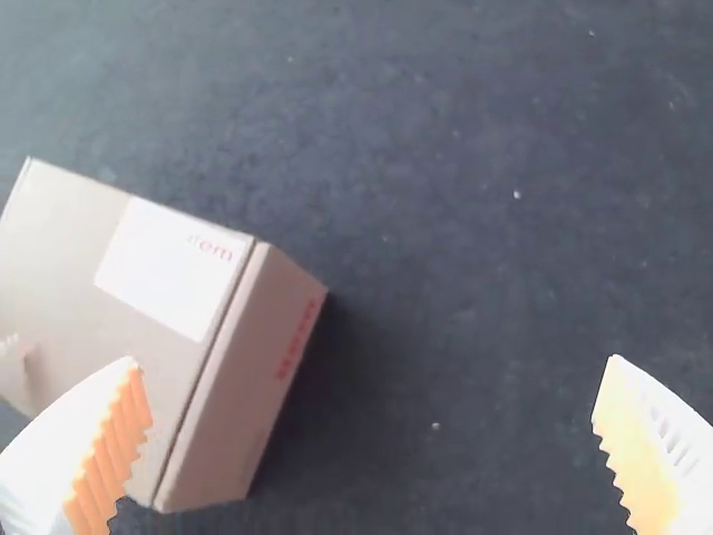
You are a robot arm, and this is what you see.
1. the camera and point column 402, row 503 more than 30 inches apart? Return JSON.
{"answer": false}
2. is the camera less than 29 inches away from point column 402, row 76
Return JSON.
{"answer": true}
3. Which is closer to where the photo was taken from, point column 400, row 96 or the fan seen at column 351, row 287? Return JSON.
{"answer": null}
